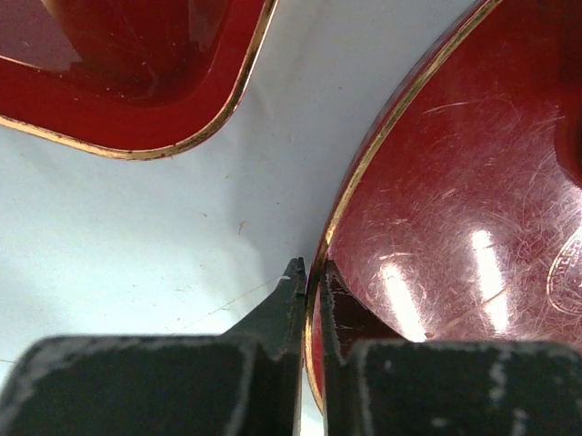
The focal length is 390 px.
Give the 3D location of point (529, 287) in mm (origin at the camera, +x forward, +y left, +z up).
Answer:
(174, -111, -32)

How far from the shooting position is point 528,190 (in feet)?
0.480

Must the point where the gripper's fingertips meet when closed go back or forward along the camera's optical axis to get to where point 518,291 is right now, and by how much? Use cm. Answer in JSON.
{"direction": "forward", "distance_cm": 2.5}

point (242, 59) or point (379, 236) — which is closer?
point (242, 59)

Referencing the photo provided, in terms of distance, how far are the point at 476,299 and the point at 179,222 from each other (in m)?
0.133

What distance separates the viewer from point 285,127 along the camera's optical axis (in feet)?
0.408

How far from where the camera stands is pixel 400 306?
0.168m

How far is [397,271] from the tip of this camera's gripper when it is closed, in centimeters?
3.6

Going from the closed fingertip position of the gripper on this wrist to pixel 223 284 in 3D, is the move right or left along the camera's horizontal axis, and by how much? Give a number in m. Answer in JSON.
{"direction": "left", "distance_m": 0.035}

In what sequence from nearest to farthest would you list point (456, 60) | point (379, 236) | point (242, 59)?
point (242, 59), point (456, 60), point (379, 236)

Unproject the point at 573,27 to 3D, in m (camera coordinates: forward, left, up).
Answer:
(0.116, -0.089, 0.060)

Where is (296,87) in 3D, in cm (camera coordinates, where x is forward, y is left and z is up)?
(11.9, -0.2, 3.9)

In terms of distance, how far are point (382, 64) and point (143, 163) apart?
8.0cm

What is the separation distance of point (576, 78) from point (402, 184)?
68 mm

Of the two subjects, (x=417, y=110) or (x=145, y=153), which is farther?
(x=417, y=110)

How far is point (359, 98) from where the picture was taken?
4.80 inches

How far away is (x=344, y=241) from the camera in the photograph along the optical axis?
0.146 metres

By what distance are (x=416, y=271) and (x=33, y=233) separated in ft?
0.460

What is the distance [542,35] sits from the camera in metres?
0.116

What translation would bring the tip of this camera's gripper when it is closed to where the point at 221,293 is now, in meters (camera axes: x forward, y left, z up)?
(0.007, 0.036, -0.011)

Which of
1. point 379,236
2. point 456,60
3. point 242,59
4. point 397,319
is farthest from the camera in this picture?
point 397,319

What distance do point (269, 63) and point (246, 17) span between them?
0.053 feet

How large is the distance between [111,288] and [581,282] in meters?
0.207

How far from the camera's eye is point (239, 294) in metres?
0.158

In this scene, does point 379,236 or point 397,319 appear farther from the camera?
point 397,319

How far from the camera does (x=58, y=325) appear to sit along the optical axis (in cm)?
15.6

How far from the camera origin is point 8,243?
0.135 metres
